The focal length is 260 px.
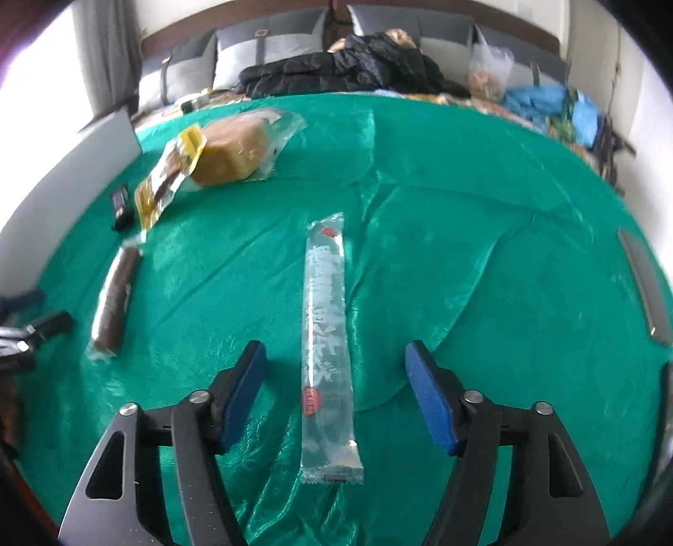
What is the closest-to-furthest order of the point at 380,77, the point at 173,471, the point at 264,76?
the point at 173,471 → the point at 380,77 → the point at 264,76

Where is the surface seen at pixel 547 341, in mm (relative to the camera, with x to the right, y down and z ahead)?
(127, 37, 112)

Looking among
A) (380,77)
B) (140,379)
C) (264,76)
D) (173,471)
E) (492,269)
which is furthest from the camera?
(264,76)

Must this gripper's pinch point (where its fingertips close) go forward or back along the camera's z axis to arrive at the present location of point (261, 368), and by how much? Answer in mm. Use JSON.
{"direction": "back", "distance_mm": 24}

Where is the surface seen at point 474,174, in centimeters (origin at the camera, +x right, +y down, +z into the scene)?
(13.9, -10.2, 21.3)

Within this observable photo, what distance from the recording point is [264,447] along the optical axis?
9.3cm

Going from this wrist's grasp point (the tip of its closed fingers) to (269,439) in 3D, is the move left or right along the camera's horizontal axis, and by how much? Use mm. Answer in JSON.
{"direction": "left", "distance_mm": 29}

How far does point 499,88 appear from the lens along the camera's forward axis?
69.9 cm

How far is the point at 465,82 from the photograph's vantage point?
29.87 inches

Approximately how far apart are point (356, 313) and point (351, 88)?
0.83 meters

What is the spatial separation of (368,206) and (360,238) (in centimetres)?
3.5

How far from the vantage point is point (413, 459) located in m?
0.09

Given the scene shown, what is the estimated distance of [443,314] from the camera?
0.13m

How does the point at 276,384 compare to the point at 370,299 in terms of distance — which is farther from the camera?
the point at 370,299

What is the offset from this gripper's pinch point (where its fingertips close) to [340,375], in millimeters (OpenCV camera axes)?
(2, 3, -29)

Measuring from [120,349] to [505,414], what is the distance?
201mm

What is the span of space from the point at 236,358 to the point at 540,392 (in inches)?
6.38

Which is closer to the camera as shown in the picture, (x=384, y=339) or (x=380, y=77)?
(x=384, y=339)

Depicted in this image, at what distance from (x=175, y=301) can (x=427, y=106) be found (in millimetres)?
463

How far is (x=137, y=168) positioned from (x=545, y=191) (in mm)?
546

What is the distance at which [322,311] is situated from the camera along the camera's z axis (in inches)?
4.72

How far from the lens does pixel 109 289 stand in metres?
0.13

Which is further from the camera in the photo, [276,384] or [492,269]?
[492,269]

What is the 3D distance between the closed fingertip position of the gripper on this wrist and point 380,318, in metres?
0.03

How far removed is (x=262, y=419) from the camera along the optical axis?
0.10 meters

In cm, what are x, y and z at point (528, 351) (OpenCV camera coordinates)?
(10.9, 4.1, 11.0)

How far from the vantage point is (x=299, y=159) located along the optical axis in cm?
23.6
